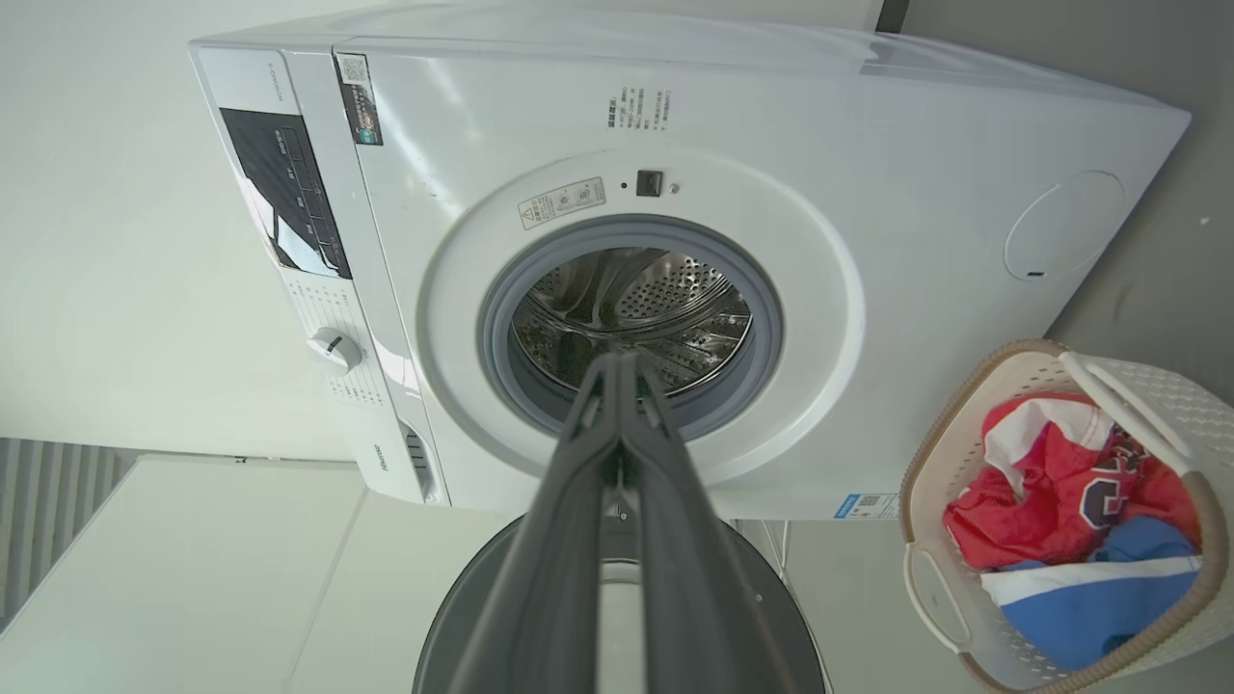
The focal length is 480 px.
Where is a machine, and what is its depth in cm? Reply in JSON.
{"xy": [867, 193], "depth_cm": 40.6}
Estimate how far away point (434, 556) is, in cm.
129.0
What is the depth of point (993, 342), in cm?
51.0
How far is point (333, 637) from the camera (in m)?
1.117
